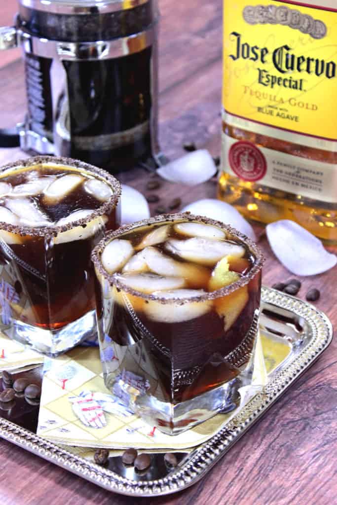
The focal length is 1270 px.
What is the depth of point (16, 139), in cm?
96.2
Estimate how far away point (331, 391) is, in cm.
71.2
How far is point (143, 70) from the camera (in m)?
0.908
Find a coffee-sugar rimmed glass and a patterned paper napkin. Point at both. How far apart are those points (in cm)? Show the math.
Coffee-sugar rimmed glass: pixel (176, 317), depth ≈ 63.8 cm
Patterned paper napkin: pixel (122, 422), depth ≈ 67.8 cm
Offset across the image ≈ 6.5 cm
Depth offset = 67.8 − 63.8 = 4.0 cm
Distance = √(offset across the image² + depth offset²) = √(6.5² + 4.0²) = 7.6 cm
